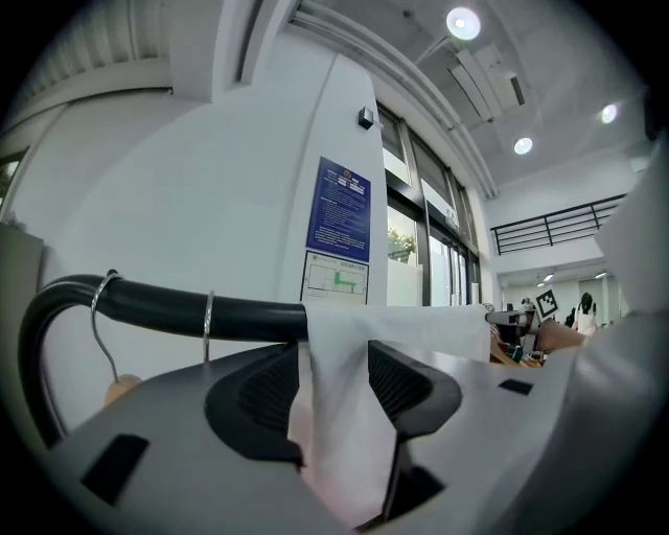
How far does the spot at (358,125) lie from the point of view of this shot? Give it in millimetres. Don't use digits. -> eight hundred forty-four millimetres
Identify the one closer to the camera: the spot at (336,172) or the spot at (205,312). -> the spot at (205,312)
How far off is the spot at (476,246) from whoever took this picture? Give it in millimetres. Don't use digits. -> three thousand eighty-four millimetres
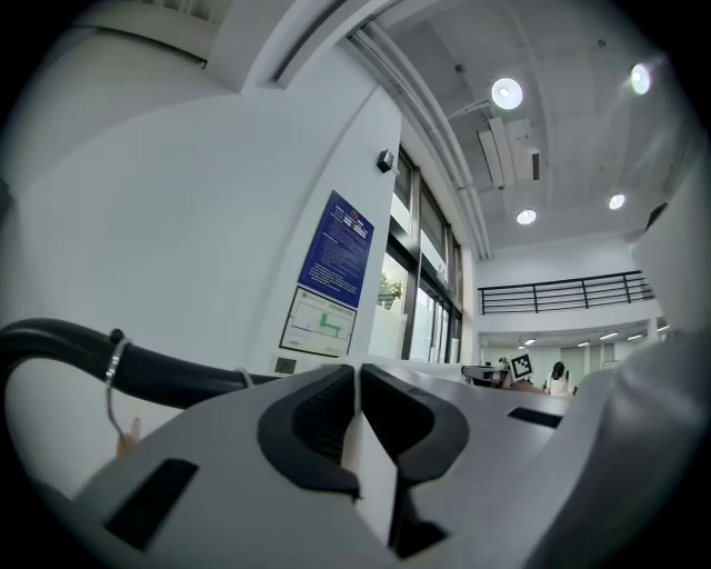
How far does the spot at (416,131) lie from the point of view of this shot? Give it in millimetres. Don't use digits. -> two thousand ninety-three millimetres
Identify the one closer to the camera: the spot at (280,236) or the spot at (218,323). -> the spot at (218,323)
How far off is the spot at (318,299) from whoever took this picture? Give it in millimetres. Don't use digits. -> five hundred ninety-seven millimetres
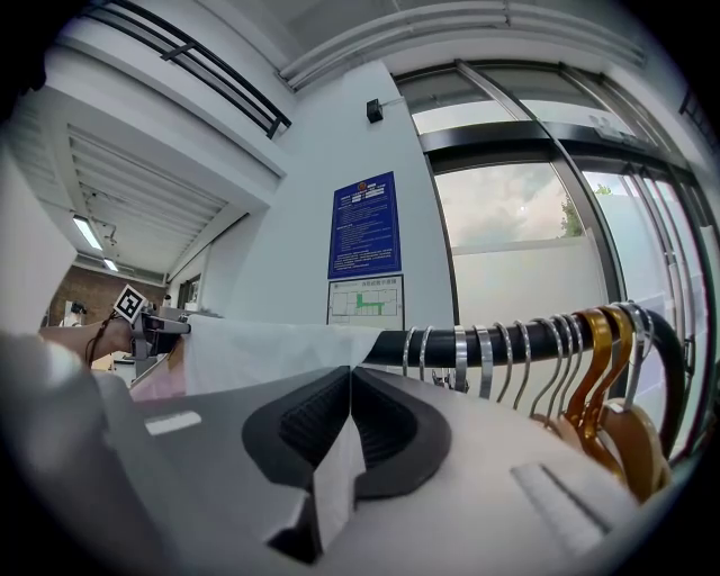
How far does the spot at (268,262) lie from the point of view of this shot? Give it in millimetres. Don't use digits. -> nine hundred forty-three millimetres
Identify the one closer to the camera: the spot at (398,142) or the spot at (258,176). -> the spot at (398,142)
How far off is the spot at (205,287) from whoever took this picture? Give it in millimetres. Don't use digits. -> one thousand five hundred eighteen millimetres
